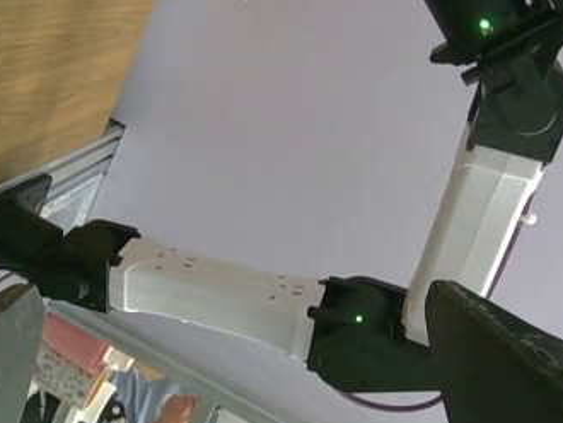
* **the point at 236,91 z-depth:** 90 centimetres.
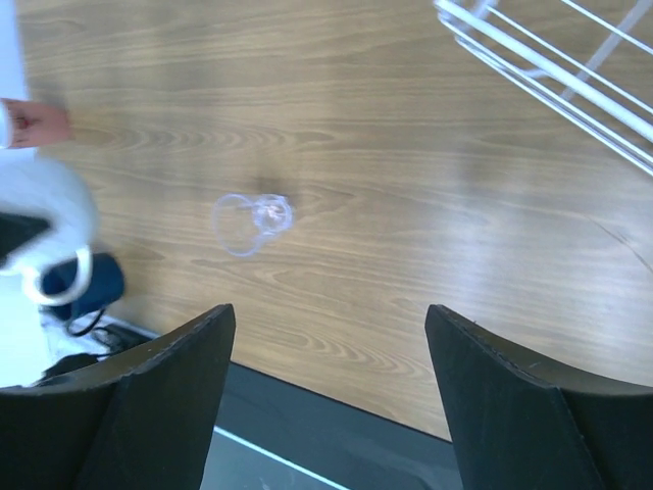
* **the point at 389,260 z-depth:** 41 centimetres.
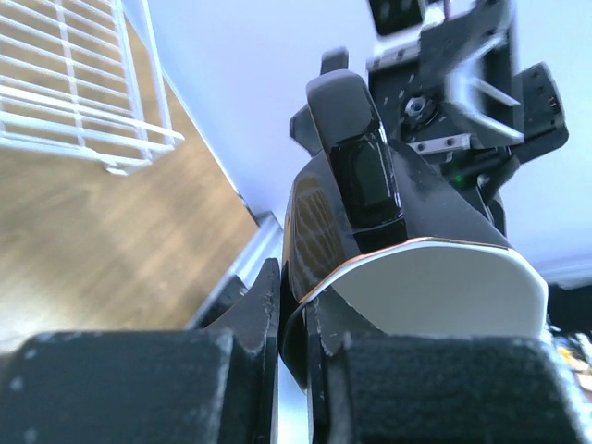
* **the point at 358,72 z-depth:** 64 centimetres.
